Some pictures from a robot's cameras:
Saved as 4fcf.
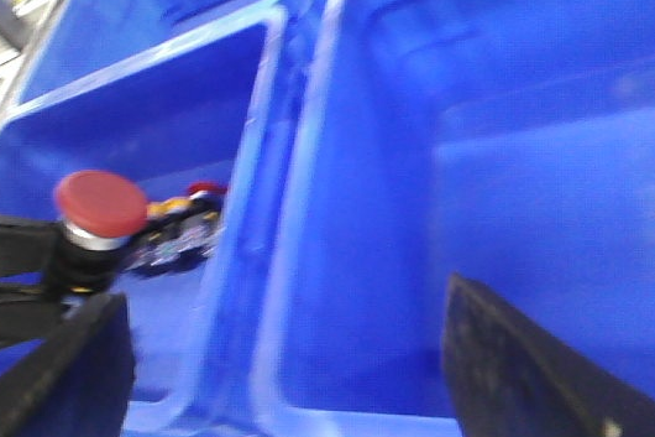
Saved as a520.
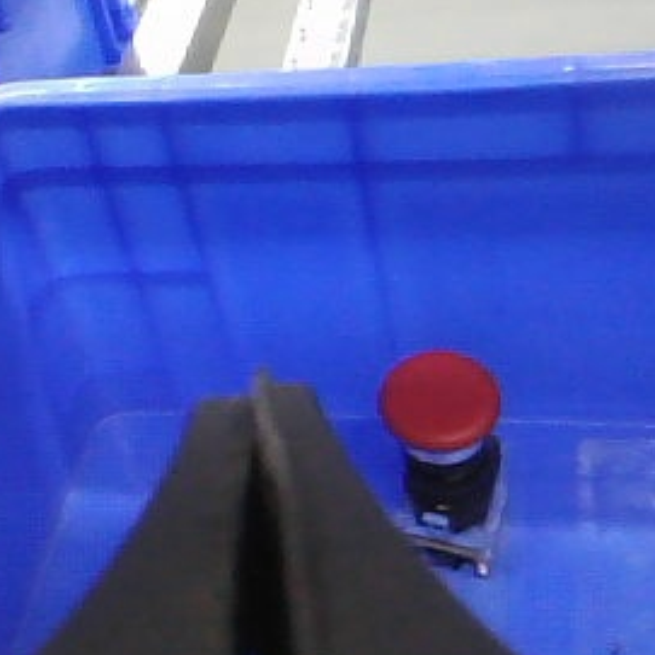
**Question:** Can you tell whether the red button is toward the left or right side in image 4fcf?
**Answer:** Left.

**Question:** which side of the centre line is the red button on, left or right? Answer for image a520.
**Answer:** Right.

